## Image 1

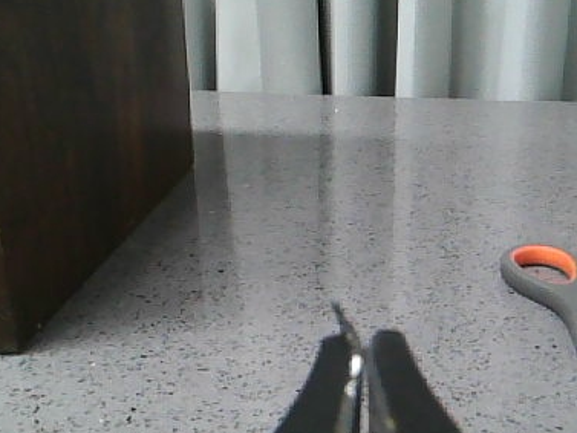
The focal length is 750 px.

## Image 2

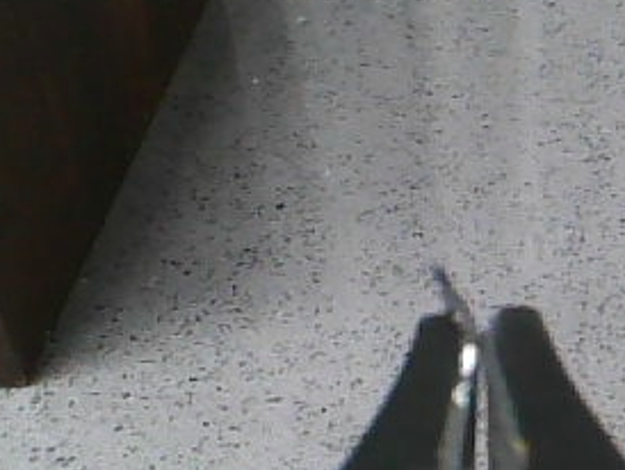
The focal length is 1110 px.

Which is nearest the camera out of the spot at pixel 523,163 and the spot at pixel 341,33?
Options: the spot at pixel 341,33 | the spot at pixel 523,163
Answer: the spot at pixel 523,163
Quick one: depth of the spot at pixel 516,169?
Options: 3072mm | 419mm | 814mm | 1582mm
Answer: 419mm
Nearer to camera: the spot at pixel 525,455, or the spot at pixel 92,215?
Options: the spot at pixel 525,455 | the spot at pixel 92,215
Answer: the spot at pixel 525,455
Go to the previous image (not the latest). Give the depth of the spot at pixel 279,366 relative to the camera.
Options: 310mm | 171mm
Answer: 310mm
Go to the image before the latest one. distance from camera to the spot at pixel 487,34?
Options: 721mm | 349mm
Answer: 721mm
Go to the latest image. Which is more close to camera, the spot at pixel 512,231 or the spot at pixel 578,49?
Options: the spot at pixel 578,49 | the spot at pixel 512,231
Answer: the spot at pixel 512,231
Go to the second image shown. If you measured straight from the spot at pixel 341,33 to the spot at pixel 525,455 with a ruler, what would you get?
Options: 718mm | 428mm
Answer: 428mm
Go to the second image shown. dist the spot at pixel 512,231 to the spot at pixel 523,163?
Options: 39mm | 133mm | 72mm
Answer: 39mm
